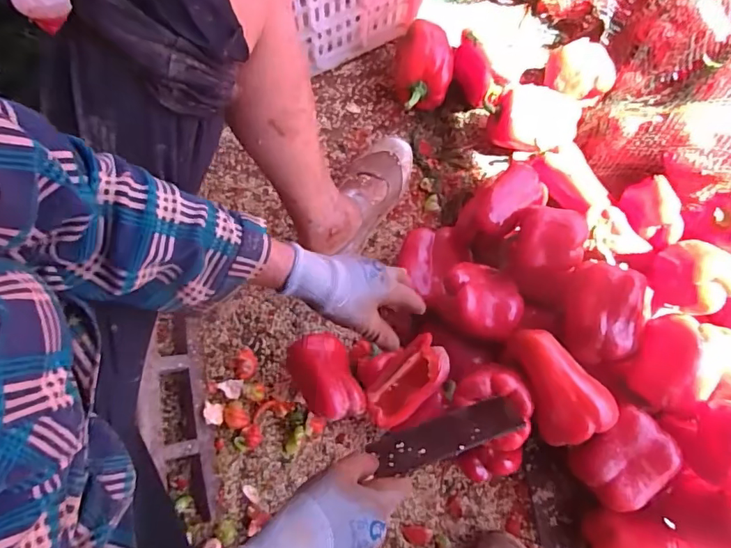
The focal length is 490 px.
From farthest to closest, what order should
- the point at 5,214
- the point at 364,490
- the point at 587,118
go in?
the point at 587,118 > the point at 364,490 > the point at 5,214

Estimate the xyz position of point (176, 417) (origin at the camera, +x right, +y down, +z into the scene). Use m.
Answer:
(-0.260, 0.198, 0.679)

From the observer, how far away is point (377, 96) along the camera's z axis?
796 mm

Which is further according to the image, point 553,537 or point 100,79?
point 553,537

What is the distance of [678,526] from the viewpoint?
566mm

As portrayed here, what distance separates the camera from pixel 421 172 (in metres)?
0.757

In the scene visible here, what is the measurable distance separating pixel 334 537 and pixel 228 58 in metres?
0.391

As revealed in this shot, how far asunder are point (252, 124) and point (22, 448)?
1.096ft

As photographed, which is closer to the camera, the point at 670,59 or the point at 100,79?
the point at 100,79

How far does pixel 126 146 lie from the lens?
397 millimetres

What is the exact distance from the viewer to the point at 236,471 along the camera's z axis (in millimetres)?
662

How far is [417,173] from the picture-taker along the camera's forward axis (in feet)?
2.489

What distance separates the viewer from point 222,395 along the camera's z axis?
2.252 ft

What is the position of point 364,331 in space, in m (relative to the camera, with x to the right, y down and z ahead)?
(-0.001, 0.056, 0.485)

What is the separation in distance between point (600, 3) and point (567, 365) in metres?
0.558

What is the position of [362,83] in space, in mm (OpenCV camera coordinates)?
(-6, -309, 799)

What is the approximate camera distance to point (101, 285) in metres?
0.360

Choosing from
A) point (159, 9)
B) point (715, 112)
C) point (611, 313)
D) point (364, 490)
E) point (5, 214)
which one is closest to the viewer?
point (5, 214)

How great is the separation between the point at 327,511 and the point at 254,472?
0.305 metres

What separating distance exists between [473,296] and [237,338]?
1.101 ft

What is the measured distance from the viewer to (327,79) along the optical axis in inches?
31.33

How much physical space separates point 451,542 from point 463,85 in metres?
0.641

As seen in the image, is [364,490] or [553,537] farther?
[553,537]
